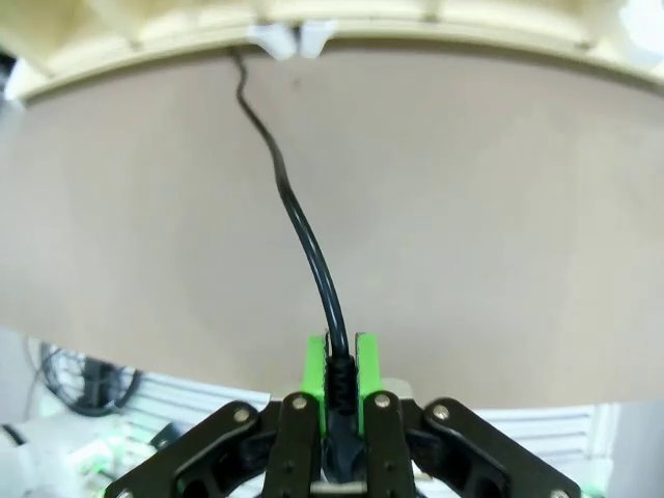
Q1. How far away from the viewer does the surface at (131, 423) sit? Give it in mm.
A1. approx. 538 millimeters

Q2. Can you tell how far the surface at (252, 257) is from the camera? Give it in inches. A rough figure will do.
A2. approx. 16 inches

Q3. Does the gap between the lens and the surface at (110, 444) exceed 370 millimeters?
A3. yes

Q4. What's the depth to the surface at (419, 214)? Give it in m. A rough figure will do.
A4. approx. 0.38 meters

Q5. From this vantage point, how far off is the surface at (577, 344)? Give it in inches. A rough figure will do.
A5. approx. 13 inches

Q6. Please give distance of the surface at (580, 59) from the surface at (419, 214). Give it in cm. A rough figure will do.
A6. approx. 33 centimeters

